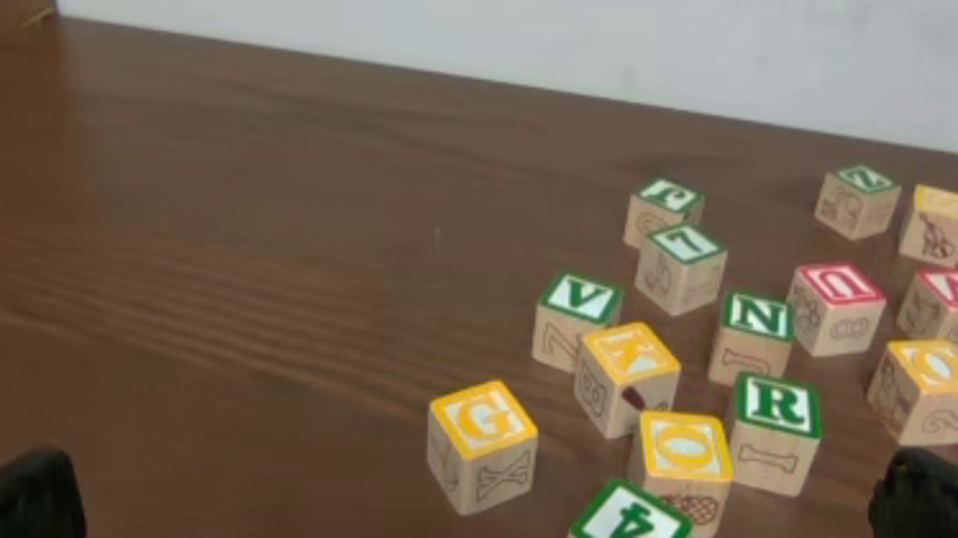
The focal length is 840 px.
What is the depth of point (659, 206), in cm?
43.0
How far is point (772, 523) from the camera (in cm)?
29.9
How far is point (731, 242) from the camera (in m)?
0.458
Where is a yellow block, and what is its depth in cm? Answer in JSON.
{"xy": [485, 421], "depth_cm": 29.3}
